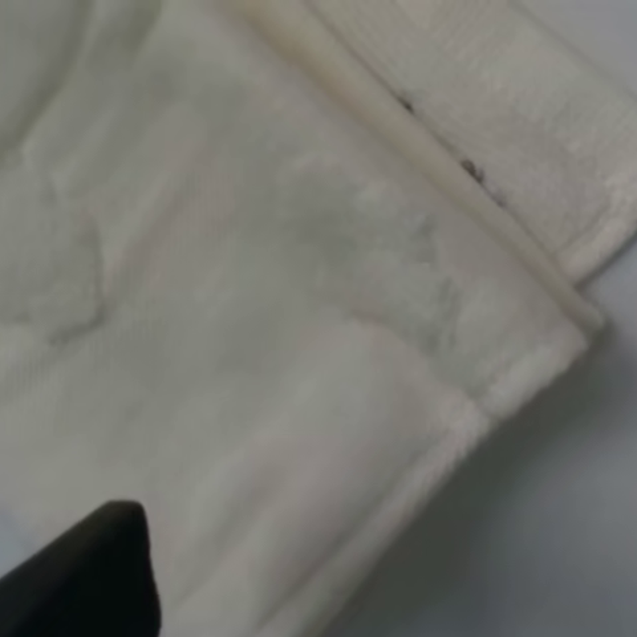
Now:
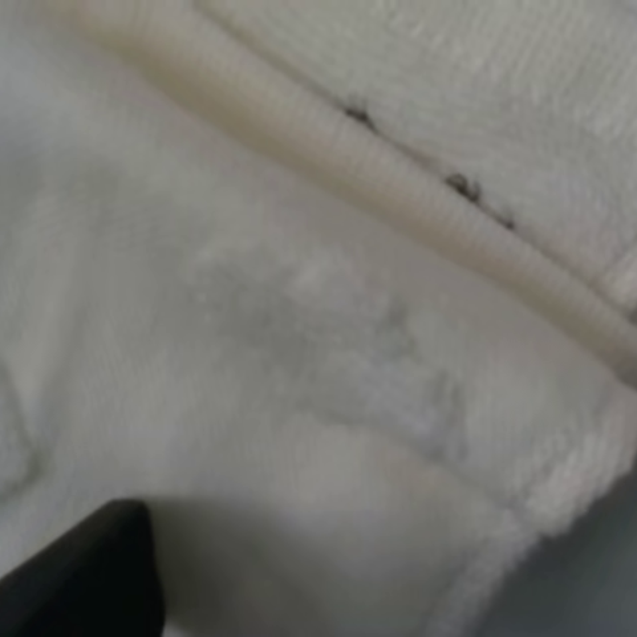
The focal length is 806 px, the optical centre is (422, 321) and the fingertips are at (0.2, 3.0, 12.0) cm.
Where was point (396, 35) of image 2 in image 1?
[445, 55]
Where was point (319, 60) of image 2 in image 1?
[385, 61]
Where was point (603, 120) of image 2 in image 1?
[576, 143]
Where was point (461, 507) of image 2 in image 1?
[434, 398]
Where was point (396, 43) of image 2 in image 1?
[443, 60]
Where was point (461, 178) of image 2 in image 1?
[471, 164]
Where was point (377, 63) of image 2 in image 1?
[427, 71]
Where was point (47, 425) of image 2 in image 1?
[118, 284]
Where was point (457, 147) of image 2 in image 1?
[472, 142]
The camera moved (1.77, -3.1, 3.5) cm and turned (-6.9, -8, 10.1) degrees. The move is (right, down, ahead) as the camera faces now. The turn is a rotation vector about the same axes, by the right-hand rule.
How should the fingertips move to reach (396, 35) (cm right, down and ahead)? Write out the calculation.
Match in image 1: (445, 55)
Lens distortion: small
Without the rotation = (445, 55) rotated by (6.9, 8, -10.1) degrees = (503, -71)
Shift in x = 503 - 396 = 107 px
Pixels from centre = 503 - 422 = 81 px
Depth = (focal length × move right - pixels from centre × move ahead) / shift = (806 × 1.77 - 81 × 3.5) / 107 = (1426.62 - 283.5) / 107 = 1143.12 / 107 = 10.7 cm
Right of the camera = (x - centre x) × depth / focal length = (396 - 422) × 10.7 / 806 = -0.3 cm
Down from the camera = (y - centre y) × depth / focal length = (35 - 321) × 10.7 / 806 = -3.8 cm
From the fingertips = (right, down, depth) - fingertips = (-0.3, -3.8, 10.7) - (0.2, 3.0, 12.0) = (-0.5, -6.8, -1.3) cm
Between the fingers? no
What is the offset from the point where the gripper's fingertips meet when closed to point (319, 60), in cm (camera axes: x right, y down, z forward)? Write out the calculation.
Match in image 1: (385, 61)
Lens distortion: small
Without the rotation = (385, 61) rotated by (6.9, 8, -10.1) degrees = (442, -49)
Shift in x = 442 - 319 = 123 px
Pixels from centre = 442 - 422 = 20 px
Depth = (focal length × move right - pixels from centre × move ahead) / shift = (806 × 1.77 - 20 × 3.5) / 123 = (1426.62 - 70) / 123 = 1356.62 / 123 = 11.0 cm
Right of the camera = (x - centre x) × depth / focal length = (319 - 422) × 11.0 / 806 = -1.4 cm
Down from the camera = (y - centre y) × depth / focal length = (60 - 321) × 11.0 / 806 = -3.6 cm
From the fingertips = (right, down, depth) - fingertips = (-1.4, -3.6, 11.0) - (0.2, 3.0, 12.0) = (-1.6, -6.6, -1.0) cm
Between the fingers? no
